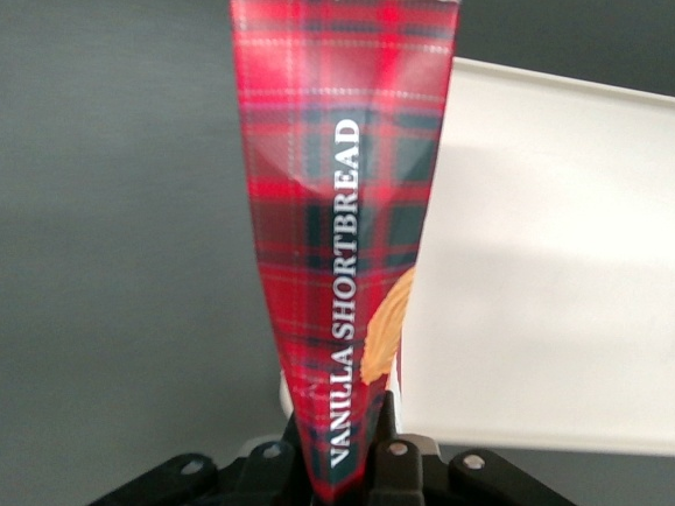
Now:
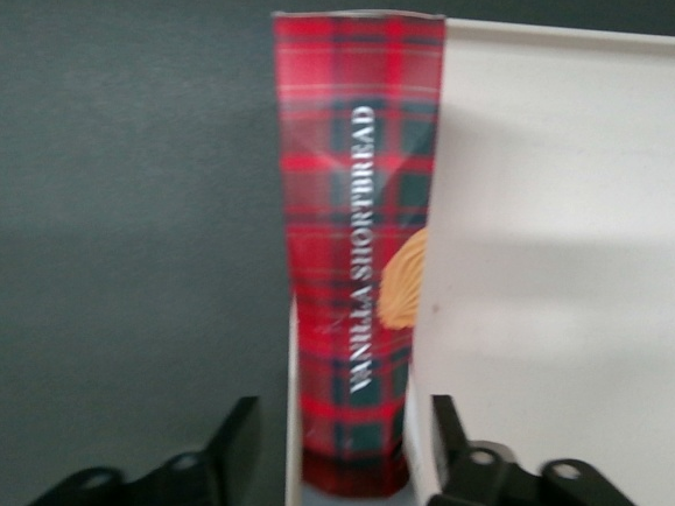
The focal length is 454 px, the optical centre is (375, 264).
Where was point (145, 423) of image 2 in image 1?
[177, 327]
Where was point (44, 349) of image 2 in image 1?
[105, 265]
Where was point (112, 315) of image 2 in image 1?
[159, 243]
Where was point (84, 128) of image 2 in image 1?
[150, 102]
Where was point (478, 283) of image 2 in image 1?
[428, 238]
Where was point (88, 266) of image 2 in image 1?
[144, 205]
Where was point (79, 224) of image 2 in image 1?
[140, 173]
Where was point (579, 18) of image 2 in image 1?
[509, 56]
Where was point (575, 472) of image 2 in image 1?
on the gripper
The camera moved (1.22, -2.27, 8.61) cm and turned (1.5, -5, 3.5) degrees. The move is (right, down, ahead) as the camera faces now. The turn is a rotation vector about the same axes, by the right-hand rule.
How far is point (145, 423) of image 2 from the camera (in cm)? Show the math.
Match in image 1: (177, 327)
Lens distortion: small
Without the rotation = (177, 327) rotated by (-1.5, 5, -3.5) degrees = (226, 347)
Disparity in x = 226 − 145 = 81 px
Pixels from centre = 226 − 375 = -149 px
Depth = (focal length × move right − pixels from centre × move ahead) ÷ disparity = (454 × 1.22 − (-149) × 8.61) ÷ 81 = (553.88 − (-1282.89)) ÷ 81 = 1836.77 ÷ 81 = 22.7 cm
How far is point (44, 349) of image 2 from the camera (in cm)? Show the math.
Match in image 1: (105, 265)
Lens distortion: small
Without the rotation = (105, 265) rotated by (-1.5, 5, -3.5) degrees = (157, 291)
Disparity in x = 157 − 44 = 113 px
Pixels from centre = 157 − 375 = -218 px
Depth = (focal length × move right − pixels from centre × move ahead) ÷ disparity = (454 × 1.22 − (-218) × 8.61) ÷ 113 = (553.88 − (-1876.98)) ÷ 113 = 2430.86 ÷ 113 = 21.5 cm
